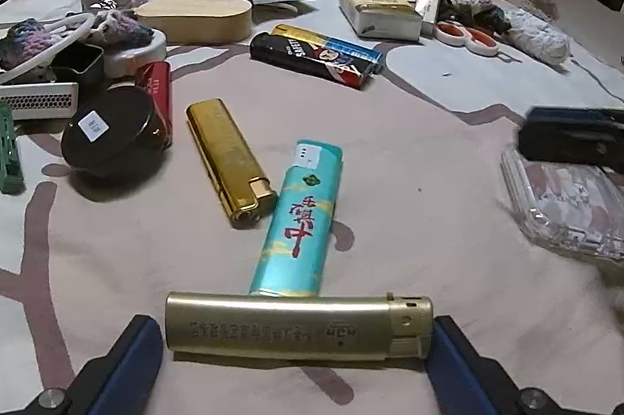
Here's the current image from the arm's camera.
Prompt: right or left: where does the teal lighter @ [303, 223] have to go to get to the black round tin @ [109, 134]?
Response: Left.

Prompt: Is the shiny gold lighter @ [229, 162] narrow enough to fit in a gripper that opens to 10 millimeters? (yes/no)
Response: No.

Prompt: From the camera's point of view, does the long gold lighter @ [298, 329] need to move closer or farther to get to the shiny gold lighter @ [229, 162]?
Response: Farther.

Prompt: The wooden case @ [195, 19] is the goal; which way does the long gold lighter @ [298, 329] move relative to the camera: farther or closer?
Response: Farther.

